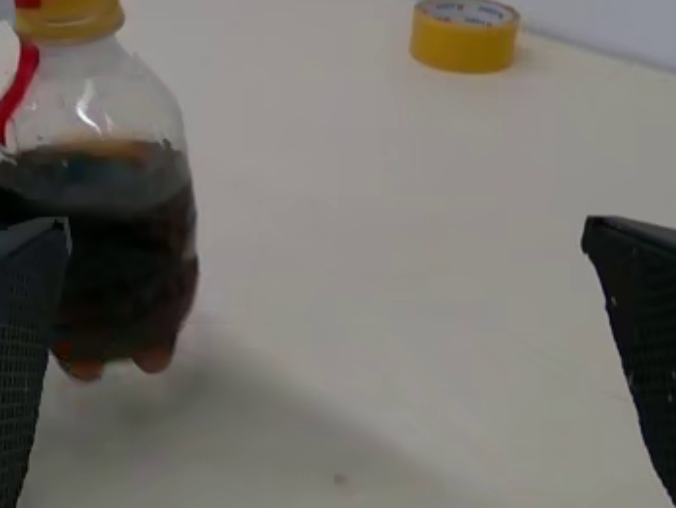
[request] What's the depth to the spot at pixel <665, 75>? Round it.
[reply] 27 in.
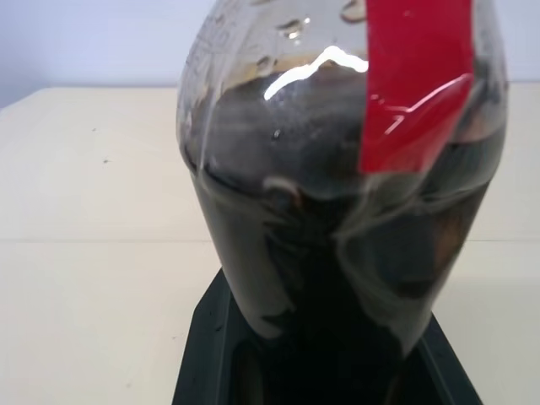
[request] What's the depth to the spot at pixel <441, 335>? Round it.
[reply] 3 in.
